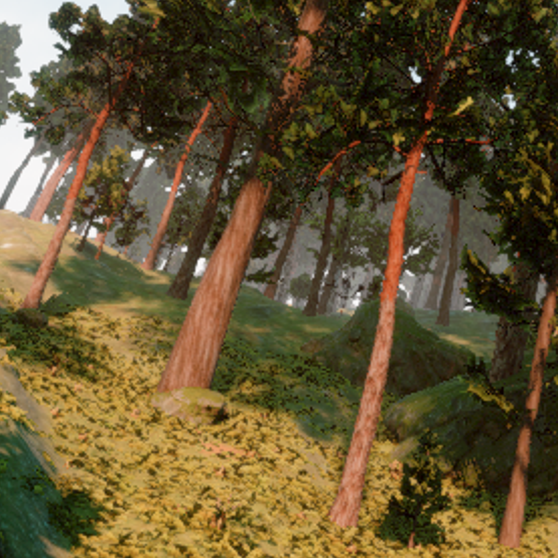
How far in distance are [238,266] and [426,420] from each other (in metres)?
11.2

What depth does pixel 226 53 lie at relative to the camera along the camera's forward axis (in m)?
33.7

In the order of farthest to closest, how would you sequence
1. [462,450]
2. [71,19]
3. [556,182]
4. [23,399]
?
[71,19] → [462,450] → [556,182] → [23,399]

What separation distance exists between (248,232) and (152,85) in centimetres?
1430

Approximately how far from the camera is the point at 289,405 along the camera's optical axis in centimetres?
3276

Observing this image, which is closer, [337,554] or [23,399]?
[337,554]

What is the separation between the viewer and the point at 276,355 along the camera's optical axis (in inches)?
1568

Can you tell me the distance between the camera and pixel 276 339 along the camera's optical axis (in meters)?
42.6

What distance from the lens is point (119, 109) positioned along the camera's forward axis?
36577 mm

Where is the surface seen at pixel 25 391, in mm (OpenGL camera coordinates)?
(-7460, -3233, -23001)

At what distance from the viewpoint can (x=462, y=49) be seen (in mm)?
26683

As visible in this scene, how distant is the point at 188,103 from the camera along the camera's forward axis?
123 ft

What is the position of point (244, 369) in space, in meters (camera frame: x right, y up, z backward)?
(-1.42, -4.57, -36.64)

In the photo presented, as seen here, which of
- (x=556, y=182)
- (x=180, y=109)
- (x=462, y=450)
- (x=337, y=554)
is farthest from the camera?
(x=180, y=109)

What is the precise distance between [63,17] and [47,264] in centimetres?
1285

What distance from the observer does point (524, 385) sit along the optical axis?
2901 cm

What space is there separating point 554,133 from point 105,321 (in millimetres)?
25050

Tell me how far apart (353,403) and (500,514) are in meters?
10.9

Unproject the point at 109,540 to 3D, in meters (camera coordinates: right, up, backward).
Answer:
(-3.44, -5.60, -16.48)

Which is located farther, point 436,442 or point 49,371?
point 49,371

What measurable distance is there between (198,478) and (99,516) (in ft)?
13.9

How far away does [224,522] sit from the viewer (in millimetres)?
18230

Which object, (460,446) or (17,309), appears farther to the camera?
(17,309)
